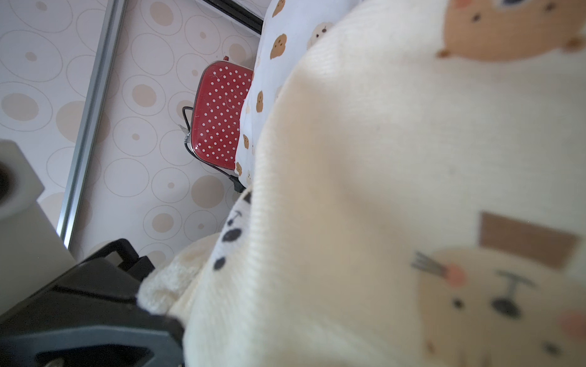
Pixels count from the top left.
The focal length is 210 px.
Question: Depth-wise, the point at 519,106 or the point at 162,27: which comes first?
Answer: The point at 519,106.

Question: Work out whether the point at 403,69 or the point at 145,39 is the more distant one.
Answer: The point at 145,39.

Question: What's the distance from my viewpoint to the point at 397,122 in cm?
Answer: About 7.0 cm.

Question: how far the point at 309,296 from the point at 403,69
I need it in cm.
Answer: About 7.5 cm.

